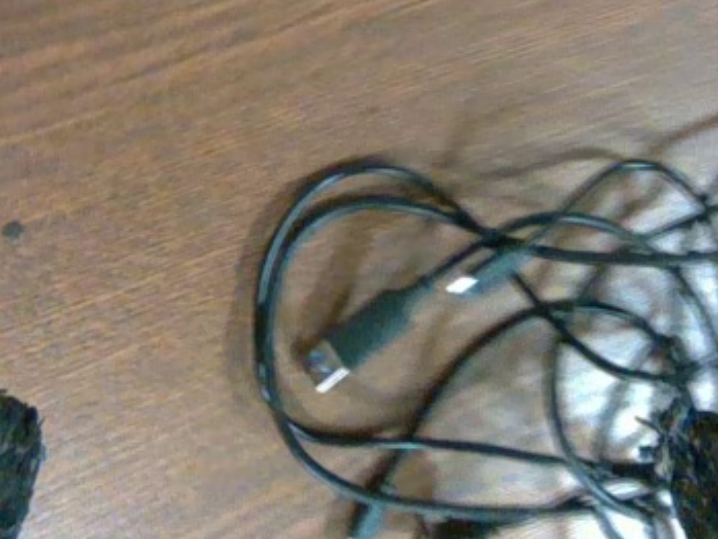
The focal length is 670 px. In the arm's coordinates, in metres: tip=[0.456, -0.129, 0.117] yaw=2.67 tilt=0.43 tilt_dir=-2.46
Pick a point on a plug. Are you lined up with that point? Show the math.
Plug: pixel (377, 324)
Spot straight below the gripper: (294, 285)
Offset right in the picture ≈ 0.026 m
Offset up in the picture ≈ -0.012 m
Picture right, in the arm's axes = (cos(yaw), sin(yaw)) = (cos(2.67), sin(2.67)) = (-0.891, 0.454)
Picture up, in the arm's axes = (-sin(yaw), cos(yaw)) = (-0.454, -0.891)
Move = offset right * picture right + offset up * picture up = 0.026 * (-0.891, 0.454) + (-0.012) * (-0.454, -0.891) = (-0.018, 0.022) m
New position = tip + move = (0.456, -0.129) + (-0.018, 0.022) = (0.438, -0.107) m
Length of the move = sqrt((-0.018)^2 + 0.022^2) = 0.028 m
Lined up (within 0.02 m)? 0.028 >= 0.02, so no
